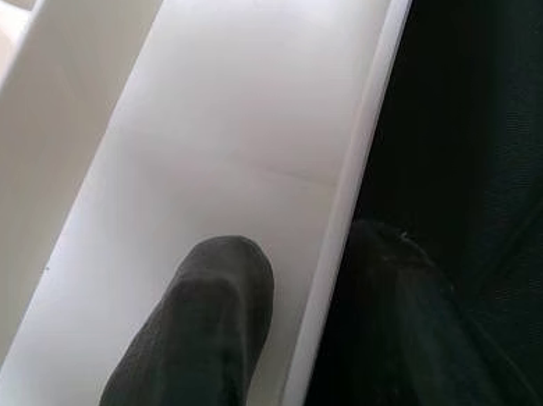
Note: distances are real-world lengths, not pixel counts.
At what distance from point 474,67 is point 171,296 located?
0.09 meters

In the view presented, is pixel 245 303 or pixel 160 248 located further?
pixel 160 248

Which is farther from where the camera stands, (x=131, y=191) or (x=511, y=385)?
(x=131, y=191)

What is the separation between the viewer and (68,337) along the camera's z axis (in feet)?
0.35

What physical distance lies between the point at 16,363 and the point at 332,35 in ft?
0.32

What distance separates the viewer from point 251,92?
13.7cm

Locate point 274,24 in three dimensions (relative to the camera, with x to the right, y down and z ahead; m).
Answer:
(0.001, -0.042, 0.133)

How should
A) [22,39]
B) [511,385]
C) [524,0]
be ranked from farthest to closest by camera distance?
1. [524,0]
2. [22,39]
3. [511,385]

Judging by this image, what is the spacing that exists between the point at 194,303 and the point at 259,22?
0.281 feet

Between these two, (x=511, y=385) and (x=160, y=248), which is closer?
(x=511, y=385)

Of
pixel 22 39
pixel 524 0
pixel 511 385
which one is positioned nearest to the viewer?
pixel 511 385

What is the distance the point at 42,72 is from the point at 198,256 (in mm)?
48

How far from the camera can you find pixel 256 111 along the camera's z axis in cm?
13.6

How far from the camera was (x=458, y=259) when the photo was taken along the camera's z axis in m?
0.10

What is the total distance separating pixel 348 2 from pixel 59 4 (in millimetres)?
62

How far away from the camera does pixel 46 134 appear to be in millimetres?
103

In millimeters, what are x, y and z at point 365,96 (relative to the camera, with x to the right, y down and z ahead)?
(12, -14, 76)

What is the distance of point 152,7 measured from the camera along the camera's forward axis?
13.6cm

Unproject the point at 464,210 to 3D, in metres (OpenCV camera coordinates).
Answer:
(0.036, 0.002, 0.109)

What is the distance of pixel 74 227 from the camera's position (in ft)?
0.39

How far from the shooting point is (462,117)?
0.12 metres

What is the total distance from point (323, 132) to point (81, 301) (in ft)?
0.21

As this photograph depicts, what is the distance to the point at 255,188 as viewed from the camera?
13.0cm
